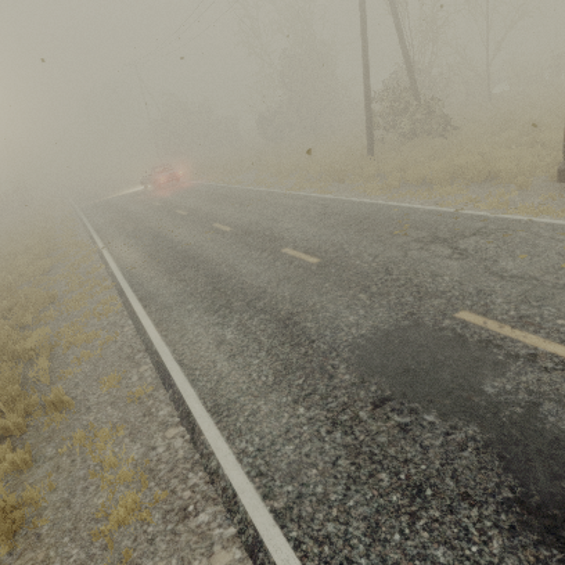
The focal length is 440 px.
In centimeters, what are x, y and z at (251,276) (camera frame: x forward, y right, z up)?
(954, -72, 15)

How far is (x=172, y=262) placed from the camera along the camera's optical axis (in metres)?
12.1

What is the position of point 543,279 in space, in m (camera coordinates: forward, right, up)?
(6.78, 3.58, 0.08)

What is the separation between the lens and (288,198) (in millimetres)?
15958

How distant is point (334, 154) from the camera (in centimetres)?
2118

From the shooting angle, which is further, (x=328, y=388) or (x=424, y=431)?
(x=328, y=388)

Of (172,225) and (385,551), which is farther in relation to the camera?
(172,225)

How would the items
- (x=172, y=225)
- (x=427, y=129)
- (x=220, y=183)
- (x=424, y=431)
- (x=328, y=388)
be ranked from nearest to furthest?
(x=424, y=431), (x=328, y=388), (x=172, y=225), (x=427, y=129), (x=220, y=183)

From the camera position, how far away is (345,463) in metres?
4.50

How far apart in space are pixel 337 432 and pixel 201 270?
668 cm

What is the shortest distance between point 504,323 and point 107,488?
17.1ft

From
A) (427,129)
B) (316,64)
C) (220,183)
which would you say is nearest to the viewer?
(427,129)

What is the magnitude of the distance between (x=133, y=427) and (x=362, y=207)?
888cm

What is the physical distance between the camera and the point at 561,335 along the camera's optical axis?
5511 millimetres

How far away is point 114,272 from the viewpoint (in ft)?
42.6

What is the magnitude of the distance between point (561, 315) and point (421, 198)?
7119 millimetres

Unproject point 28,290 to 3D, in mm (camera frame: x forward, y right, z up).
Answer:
(12416, -7660, -223)

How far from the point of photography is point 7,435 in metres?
6.48

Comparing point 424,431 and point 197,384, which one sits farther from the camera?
point 197,384

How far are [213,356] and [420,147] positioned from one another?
13879 millimetres
